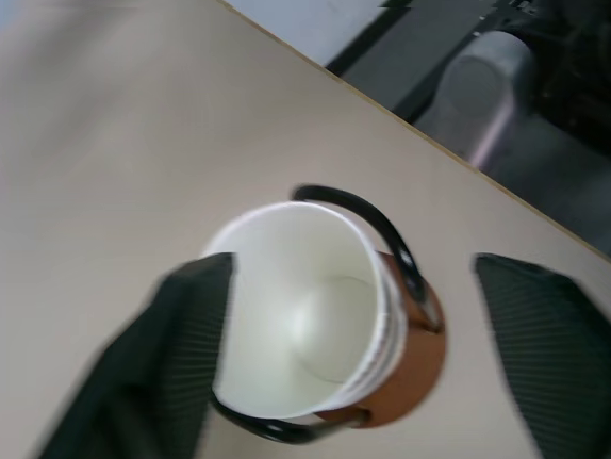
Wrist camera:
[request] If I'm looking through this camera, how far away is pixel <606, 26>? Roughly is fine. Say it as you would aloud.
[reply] Twenty-nine centimetres.
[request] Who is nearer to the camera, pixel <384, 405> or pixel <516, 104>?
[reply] Pixel <384, 405>.
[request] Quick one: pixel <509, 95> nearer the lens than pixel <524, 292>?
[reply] No.
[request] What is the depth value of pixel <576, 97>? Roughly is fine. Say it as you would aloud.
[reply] Thirty-five centimetres.
